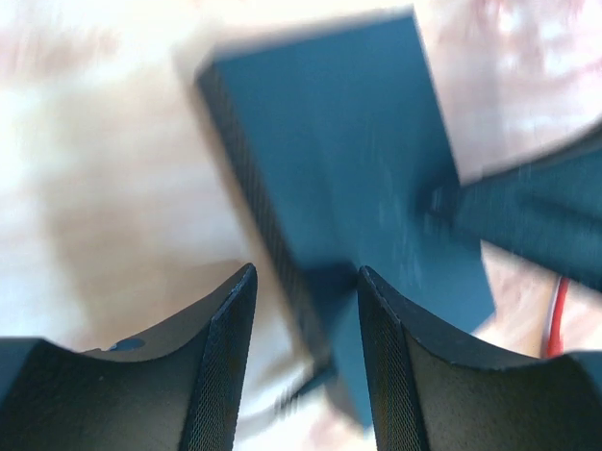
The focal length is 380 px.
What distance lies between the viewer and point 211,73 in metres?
0.13

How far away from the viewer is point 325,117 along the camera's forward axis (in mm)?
140

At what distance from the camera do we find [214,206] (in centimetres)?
14.7

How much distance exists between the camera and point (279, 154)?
0.430 ft

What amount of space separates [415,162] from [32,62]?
0.14 meters

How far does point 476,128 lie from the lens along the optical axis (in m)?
0.23

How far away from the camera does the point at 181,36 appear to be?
0.14 m

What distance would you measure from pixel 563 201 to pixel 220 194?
0.421 ft

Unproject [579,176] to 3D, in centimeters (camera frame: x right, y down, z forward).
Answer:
(10.0, -1.8, 13.1)

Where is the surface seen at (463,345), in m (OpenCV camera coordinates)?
(0.033, 0.025, 0.076)

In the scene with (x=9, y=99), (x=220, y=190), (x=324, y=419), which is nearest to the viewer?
(x=9, y=99)

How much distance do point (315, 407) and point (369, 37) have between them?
0.535 ft

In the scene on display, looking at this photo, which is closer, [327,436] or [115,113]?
[115,113]

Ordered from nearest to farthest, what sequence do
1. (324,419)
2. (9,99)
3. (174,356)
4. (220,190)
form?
(174,356) → (9,99) → (220,190) → (324,419)

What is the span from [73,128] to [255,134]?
0.06 m

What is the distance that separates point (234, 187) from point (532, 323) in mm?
238

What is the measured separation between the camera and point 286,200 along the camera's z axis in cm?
13.3

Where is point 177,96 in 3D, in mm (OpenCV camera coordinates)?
(-46, -48, 139)

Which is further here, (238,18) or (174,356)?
(238,18)

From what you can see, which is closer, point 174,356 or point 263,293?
point 174,356

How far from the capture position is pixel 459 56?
21.8cm

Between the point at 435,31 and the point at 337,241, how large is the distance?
14.6 centimetres

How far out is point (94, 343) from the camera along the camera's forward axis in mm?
127
